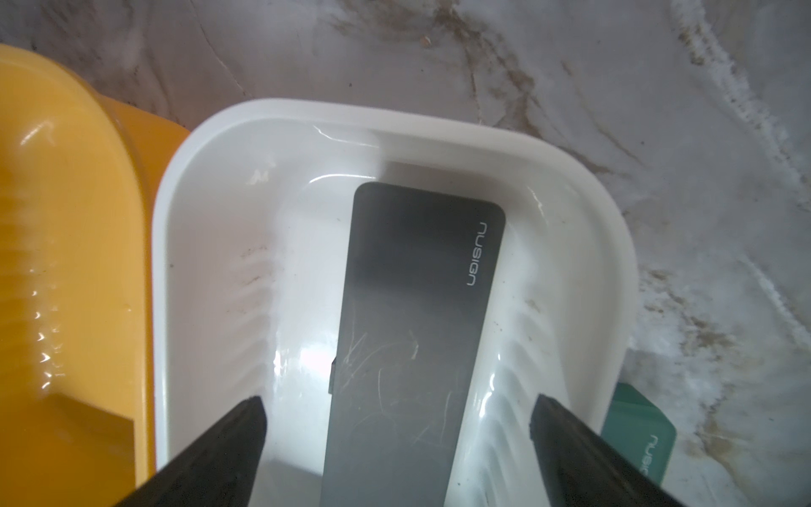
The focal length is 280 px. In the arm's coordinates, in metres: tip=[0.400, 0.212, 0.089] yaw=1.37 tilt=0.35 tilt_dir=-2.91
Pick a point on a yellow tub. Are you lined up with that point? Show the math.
Yellow tub: at (85, 150)
Where the gripper would land: (415, 350)
Error right in the image ≈ -0.197 m
Error up in the image ≈ 0.095 m
Image right, in the arm's axes = (cos(yaw), sin(yaw)) = (cos(1.37), sin(1.37)) = (0.199, 0.980)
Image up, in the arm's axes = (-sin(yaw), cos(yaw)) = (-0.980, 0.199)
Move = error right * image right + error up * image up = -0.197 * (0.199, 0.980) + 0.095 * (-0.980, 0.199) = (-0.132, -0.174) m
Target = tip + move = (0.400, 0.212) + (-0.132, -0.174) = (0.268, 0.038) m
Length of the move = sqrt((-0.132)^2 + (-0.174)^2) = 0.218 m
Lined up (within 0.02 m)? 0.218 >= 0.02, so no
